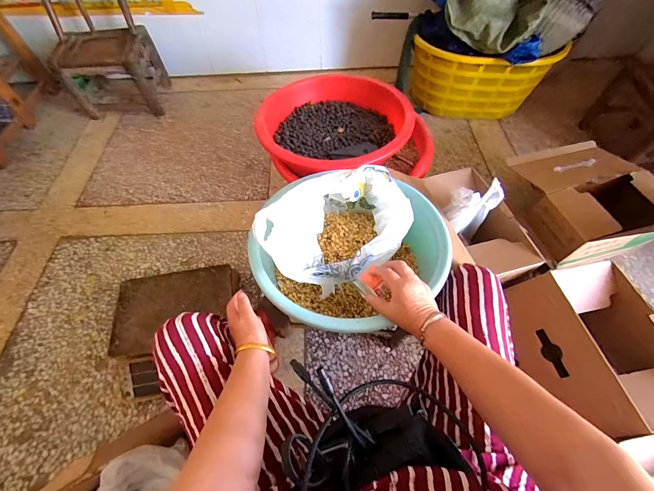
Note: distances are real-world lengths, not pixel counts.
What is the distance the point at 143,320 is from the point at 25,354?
0.409 meters

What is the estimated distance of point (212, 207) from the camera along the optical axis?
1.259 meters

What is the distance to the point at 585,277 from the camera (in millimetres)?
864

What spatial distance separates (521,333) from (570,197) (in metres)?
0.478

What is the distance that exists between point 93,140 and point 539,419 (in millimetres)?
1876

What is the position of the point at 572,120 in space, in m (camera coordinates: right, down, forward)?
(1.450, -0.738, 1.807)

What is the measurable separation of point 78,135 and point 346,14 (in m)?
1.454

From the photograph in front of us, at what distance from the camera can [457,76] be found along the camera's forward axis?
1348 millimetres

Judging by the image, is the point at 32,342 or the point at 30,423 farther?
the point at 32,342

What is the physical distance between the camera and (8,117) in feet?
4.399

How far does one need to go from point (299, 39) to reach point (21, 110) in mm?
1361

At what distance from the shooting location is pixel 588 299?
0.867 m

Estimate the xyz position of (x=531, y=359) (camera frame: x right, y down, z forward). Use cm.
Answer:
(53.1, 29.7, 79.4)

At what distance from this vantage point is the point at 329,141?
41.20 inches

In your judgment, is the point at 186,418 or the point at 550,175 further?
the point at 550,175

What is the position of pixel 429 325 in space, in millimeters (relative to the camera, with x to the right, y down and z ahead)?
(148, 115, 443)

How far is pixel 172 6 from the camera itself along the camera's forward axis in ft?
4.833

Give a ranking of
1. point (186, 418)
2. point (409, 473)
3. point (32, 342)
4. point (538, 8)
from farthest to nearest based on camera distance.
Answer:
point (538, 8) → point (32, 342) → point (186, 418) → point (409, 473)

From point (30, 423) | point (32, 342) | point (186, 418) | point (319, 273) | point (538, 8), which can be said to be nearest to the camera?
point (186, 418)

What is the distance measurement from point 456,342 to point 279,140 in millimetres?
884

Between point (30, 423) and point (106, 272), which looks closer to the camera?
point (30, 423)

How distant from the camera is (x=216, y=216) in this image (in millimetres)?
1243

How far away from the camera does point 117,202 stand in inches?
49.55
